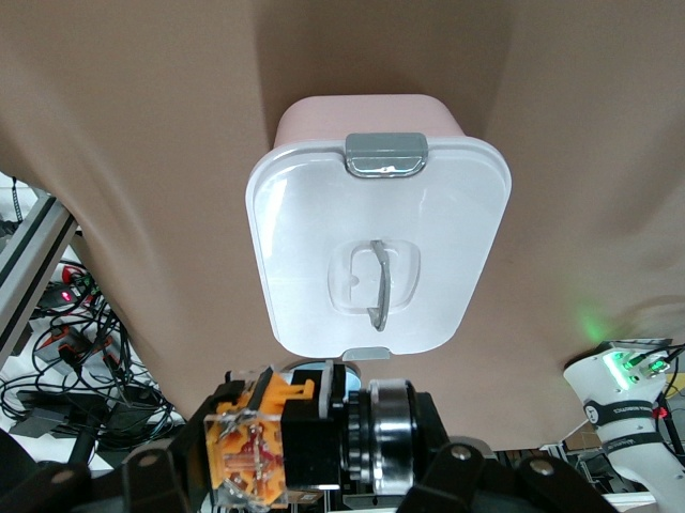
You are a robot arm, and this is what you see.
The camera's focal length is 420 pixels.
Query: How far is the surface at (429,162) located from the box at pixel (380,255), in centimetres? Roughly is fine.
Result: 11
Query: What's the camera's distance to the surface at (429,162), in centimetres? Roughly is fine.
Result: 34
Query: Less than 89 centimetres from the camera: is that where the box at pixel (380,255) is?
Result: yes
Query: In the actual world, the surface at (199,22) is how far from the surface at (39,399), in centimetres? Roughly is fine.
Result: 96
